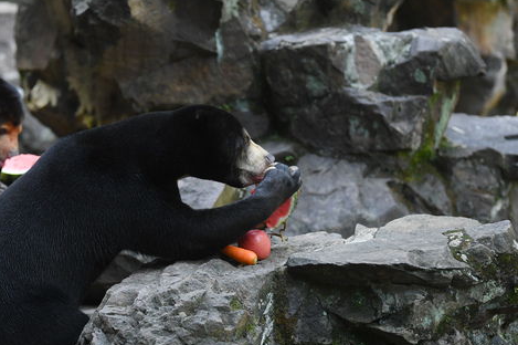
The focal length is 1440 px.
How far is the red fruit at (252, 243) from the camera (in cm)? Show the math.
Edge pixels: (241, 236), (268, 255)
True size: about 15.9 cm
Apparent size = sqrt((268 - 241)^2 + (255 - 236)^2) = 33 px
Distance from the camera = focal length * true size / apparent size = 1440 * 15.9 / 33 = 693.8 cm
